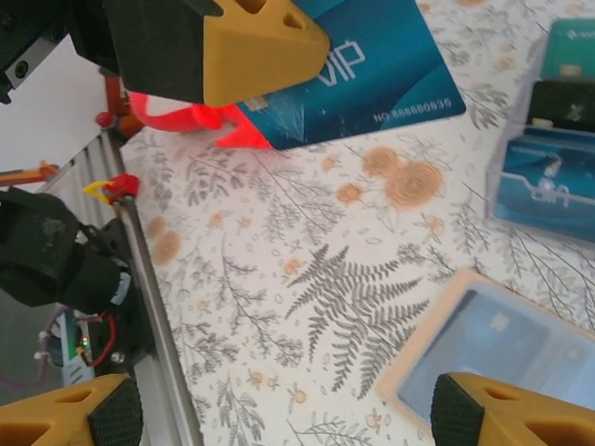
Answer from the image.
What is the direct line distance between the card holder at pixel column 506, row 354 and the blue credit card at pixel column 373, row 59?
Around 20.8 cm, point to point.

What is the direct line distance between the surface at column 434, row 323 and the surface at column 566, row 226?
Around 10.1 cm, point to point.

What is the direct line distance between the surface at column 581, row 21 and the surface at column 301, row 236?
Around 24.5 cm, point to point.

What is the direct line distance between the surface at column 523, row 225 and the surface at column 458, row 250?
Around 4.5 cm, point to point.

